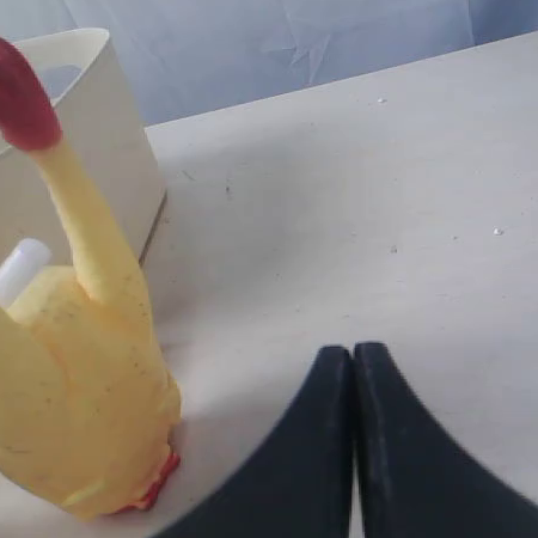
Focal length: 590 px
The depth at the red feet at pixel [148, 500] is 298 mm.
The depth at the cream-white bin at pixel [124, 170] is 452 mm.
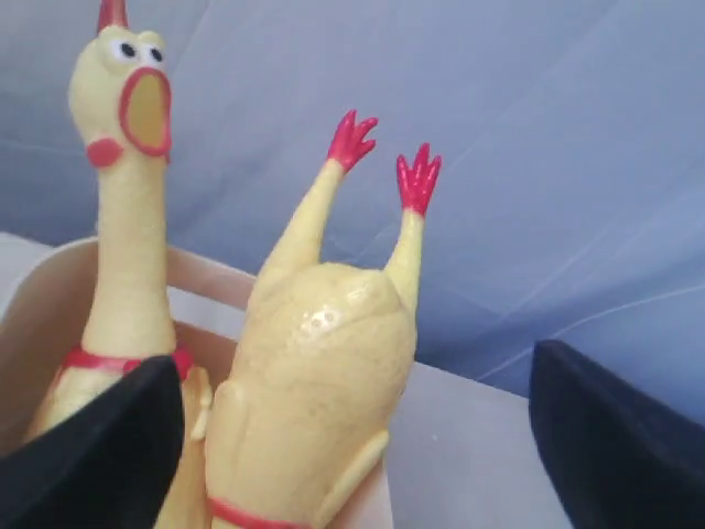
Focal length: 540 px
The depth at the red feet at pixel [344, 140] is 326 mm.
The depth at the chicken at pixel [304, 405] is 229 mm.
